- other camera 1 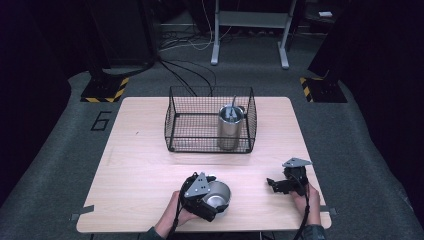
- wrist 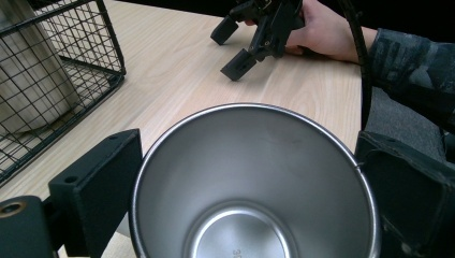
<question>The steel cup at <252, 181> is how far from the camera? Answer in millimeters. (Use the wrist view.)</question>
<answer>122 millimetres</answer>
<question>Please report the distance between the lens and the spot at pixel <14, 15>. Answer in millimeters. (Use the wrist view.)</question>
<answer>179 millimetres</answer>
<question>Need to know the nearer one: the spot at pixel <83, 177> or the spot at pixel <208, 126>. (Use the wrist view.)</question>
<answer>The spot at pixel <83, 177></answer>
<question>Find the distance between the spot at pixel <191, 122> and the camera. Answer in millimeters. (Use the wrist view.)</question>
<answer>100 millimetres</answer>
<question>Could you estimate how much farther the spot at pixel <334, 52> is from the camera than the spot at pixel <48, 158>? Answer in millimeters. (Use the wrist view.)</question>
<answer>95 millimetres</answer>
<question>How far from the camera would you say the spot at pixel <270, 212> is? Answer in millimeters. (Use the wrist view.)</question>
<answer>123 millimetres</answer>
